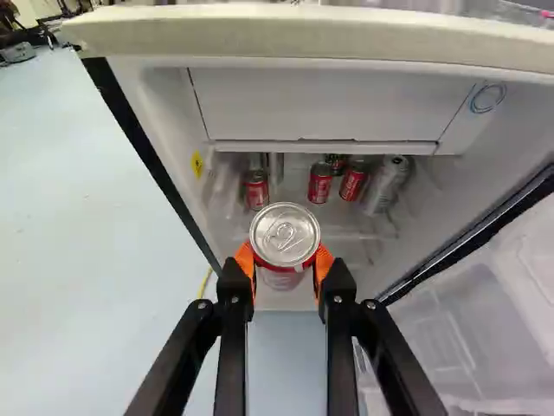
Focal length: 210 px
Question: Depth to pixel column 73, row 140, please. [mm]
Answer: around 1371 mm

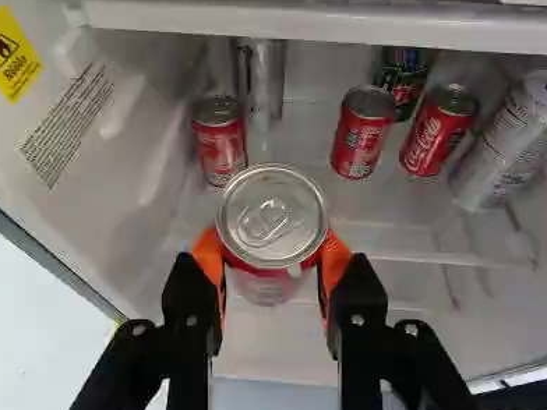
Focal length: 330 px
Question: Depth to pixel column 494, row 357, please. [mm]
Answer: around 417 mm

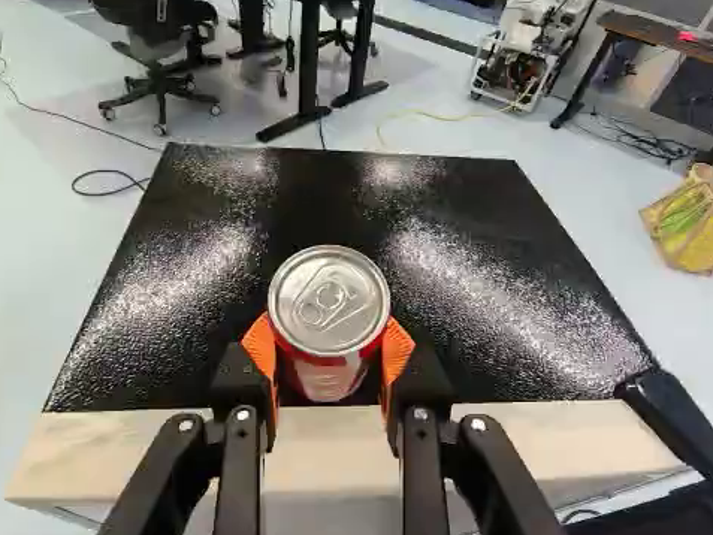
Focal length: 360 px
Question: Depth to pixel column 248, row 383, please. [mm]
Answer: around 134 mm

